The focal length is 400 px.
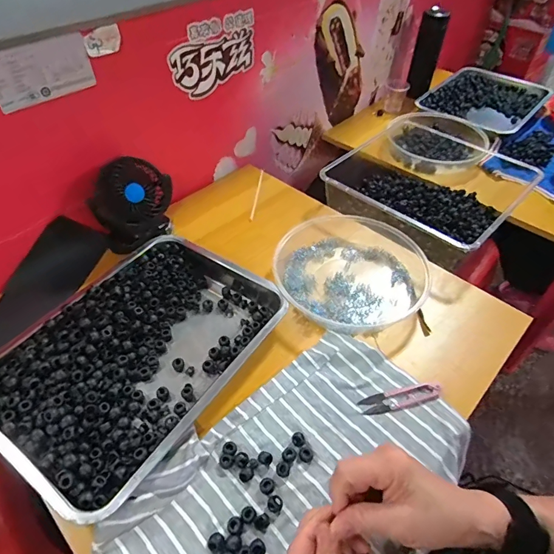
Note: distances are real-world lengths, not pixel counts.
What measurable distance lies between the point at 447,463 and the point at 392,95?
3.201ft

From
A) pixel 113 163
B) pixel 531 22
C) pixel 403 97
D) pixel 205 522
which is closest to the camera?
pixel 205 522

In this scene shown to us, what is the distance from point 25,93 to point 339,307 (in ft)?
1.605

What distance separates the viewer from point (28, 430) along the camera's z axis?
1.385 ft

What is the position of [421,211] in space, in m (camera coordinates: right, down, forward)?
(0.274, -0.125, 0.754)

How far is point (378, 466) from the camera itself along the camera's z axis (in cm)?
32.3

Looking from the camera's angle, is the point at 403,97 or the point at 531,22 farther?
the point at 531,22

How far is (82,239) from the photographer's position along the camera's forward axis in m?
0.626

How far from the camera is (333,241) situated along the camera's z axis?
667mm

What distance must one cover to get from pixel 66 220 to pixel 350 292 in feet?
1.458

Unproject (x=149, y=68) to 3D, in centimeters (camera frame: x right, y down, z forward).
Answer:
(-21.1, -34.5, 65.9)

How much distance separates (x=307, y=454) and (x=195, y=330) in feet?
0.735

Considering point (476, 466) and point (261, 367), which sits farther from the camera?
point (476, 466)

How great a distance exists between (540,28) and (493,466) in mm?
1469

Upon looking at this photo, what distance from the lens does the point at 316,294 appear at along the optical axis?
1.929ft

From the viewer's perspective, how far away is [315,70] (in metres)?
0.866

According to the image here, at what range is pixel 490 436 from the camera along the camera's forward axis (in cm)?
99.6

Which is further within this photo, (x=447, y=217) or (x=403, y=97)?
(x=403, y=97)

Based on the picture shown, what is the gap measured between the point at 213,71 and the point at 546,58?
152.5 centimetres

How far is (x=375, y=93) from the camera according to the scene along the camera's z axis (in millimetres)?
1101

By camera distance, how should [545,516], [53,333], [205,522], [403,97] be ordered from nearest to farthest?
[545,516]
[205,522]
[53,333]
[403,97]

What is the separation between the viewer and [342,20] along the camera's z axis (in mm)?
856

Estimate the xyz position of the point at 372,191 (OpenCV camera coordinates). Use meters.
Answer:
(0.189, -0.168, 0.786)
